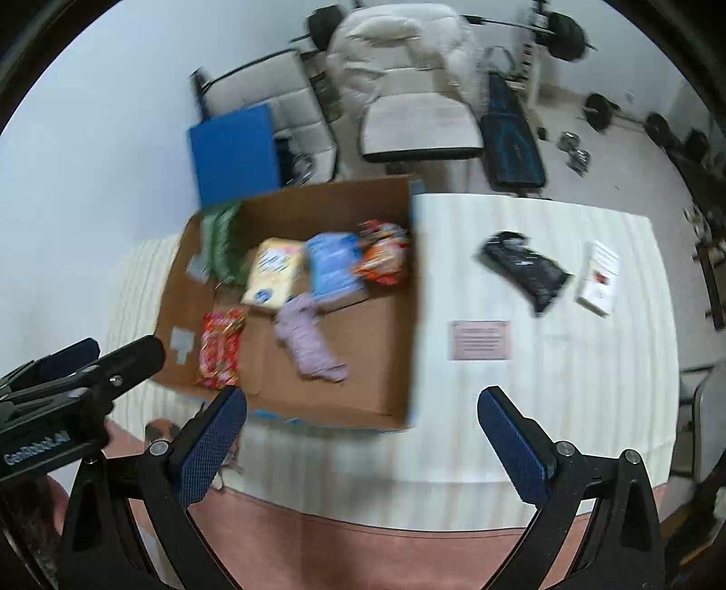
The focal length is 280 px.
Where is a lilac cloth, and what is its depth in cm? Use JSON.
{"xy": [311, 343], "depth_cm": 32.1}
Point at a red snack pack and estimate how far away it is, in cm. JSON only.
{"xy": [220, 347], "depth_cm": 35.4}
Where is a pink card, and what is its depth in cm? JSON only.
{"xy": [480, 341], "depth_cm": 32.1}
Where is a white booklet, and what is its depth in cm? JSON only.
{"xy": [599, 284], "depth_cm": 29.2}
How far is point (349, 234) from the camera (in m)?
0.37
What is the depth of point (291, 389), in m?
0.35
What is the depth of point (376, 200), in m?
0.32
